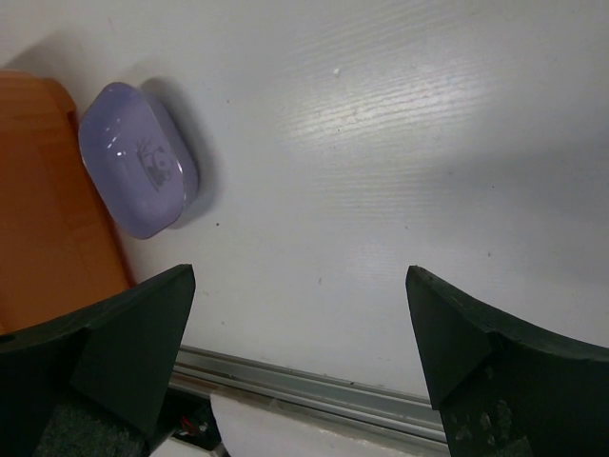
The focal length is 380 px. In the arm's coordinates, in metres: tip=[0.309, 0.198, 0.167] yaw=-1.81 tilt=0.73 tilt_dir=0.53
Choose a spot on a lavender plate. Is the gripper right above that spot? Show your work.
Lavender plate: pixel (136, 156)
Spot straight below the gripper: (417, 188)
Error right in the picture ≈ -0.313 m
Error up in the picture ≈ -0.005 m, after correcting for the viewing angle (in raw pixels, the point is above the landing spot)
Picture right, in the arm's axes = (cos(yaw), sin(yaw)) = (cos(-1.81), sin(-1.81)) = (-0.237, -0.972)
Picture up, in the arm's axes = (-sin(yaw), cos(yaw)) = (0.972, -0.237)
Move = error right × picture right + error up × picture up = -0.313 × (-0.237, -0.972) + (-0.005) × (0.972, -0.237) = (0.069, 0.305) m
Goal = tip + move = (0.309, 0.198) + (0.069, 0.305) = (0.378, 0.503) m
Length of the move = √(0.069² + 0.305²) = 0.313 m
Lined up (within 0.02 m)? 0.313 ≥ 0.02, so no
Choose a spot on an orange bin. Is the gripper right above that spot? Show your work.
Orange bin: pixel (62, 264)
Spot straight below the gripper: (417, 188)
Error right in the picture ≈ -0.362 m
Error up in the picture ≈ -0.118 m
Picture right, in the arm's axes = (cos(yaw), sin(yaw)) = (cos(-1.81), sin(-1.81)) = (-0.237, -0.972)
Picture up, in the arm's axes = (-sin(yaw), cos(yaw)) = (0.972, -0.237)
Move = error right × picture right + error up × picture up = -0.362 × (-0.237, -0.972) + (-0.118) × (0.972, -0.237) = (-0.029, 0.380) m
Goal = tip + move = (0.309, 0.198) + (-0.029, 0.380) = (0.280, 0.578) m
Length of the move = √((-0.029)² + 0.380²) = 0.381 m
Lined up (within 0.02 m)? 0.381 ≥ 0.02, so no
